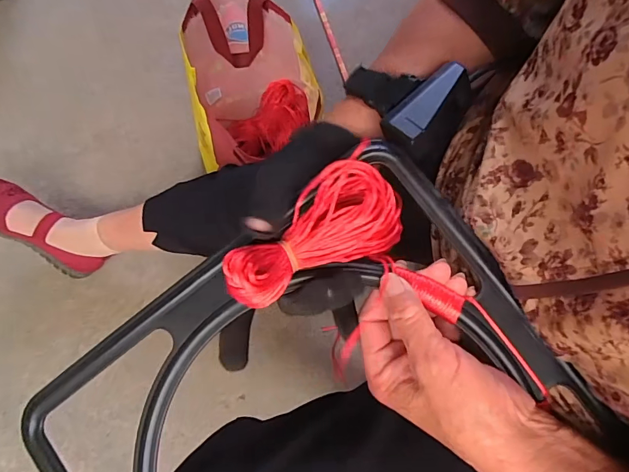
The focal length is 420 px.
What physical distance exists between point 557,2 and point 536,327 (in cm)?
22.1

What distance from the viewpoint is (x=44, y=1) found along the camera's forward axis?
0.907 m

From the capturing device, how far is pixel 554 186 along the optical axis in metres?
0.238

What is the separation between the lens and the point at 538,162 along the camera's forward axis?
247 mm

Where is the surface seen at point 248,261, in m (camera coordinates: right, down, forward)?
(-0.038, 0.015, 0.245)

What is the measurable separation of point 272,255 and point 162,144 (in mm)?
696

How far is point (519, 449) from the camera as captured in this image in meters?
0.222

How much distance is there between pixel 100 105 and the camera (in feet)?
2.843

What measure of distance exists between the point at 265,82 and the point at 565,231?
68.7cm

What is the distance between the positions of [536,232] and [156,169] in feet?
2.499

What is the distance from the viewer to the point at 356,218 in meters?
0.271

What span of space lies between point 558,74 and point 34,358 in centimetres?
92.8

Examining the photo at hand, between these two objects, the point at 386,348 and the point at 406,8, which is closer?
the point at 386,348

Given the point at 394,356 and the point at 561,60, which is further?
the point at 394,356

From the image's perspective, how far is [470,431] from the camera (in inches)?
8.83

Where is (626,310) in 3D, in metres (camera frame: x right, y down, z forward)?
(0.143, 0.034, 0.193)

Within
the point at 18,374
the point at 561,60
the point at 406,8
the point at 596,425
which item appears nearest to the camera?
the point at 561,60

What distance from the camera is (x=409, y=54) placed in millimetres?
307

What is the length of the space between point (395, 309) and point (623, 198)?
0.128 meters

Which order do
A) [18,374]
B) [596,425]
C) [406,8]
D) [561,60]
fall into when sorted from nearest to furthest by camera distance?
[561,60], [596,425], [18,374], [406,8]

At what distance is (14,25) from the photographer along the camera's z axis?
925 mm

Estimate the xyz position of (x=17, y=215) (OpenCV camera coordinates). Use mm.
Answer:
(-488, -35, 689)
